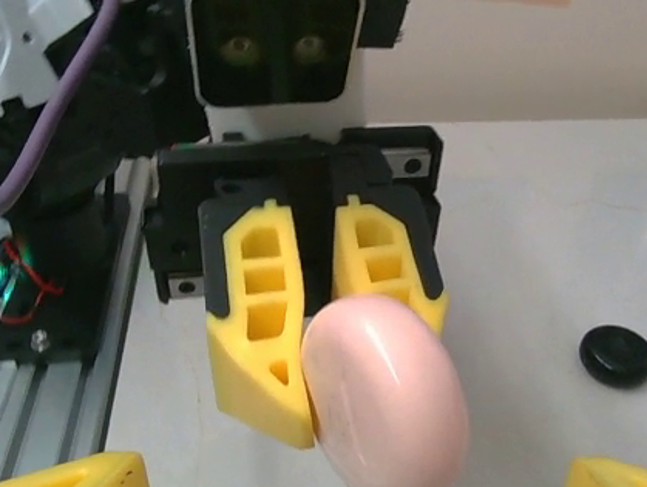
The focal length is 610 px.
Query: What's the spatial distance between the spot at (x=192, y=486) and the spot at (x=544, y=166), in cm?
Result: Roughly 48.1 centimeters.
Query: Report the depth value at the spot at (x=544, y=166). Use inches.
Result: Roughly 25.0 inches.
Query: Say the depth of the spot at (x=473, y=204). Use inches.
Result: Roughly 22.5 inches.
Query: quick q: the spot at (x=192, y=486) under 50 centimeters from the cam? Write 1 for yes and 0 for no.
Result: 1
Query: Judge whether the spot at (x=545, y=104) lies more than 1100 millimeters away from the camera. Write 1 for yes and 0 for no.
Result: 0
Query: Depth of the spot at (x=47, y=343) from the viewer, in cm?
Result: Roughly 40.8 centimeters.
